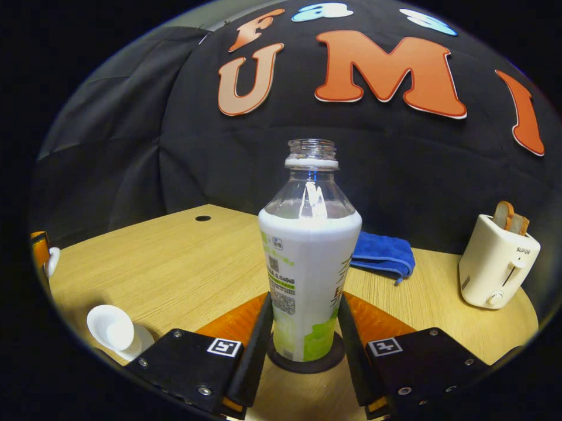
Please estimate how far the point at (383, 96) lies from the point at (446, 213). [metres] Number only. 0.313
Where along the depth axis is the point at (446, 213), counting from the camera, in metres? Number only. 0.284
If you measured straight from the point at (204, 315) to the point at (438, 211) with a ruler, what would you get, in metres? Number only. 0.476
depth of the point at (438, 211)
[metres] Number only. 0.295
what is distance of the point at (204, 315) to the camera
[metres] Number only. 0.198
What is the range offset of the point at (383, 96) behind the point at (203, 303), in metres? Number only. 0.053
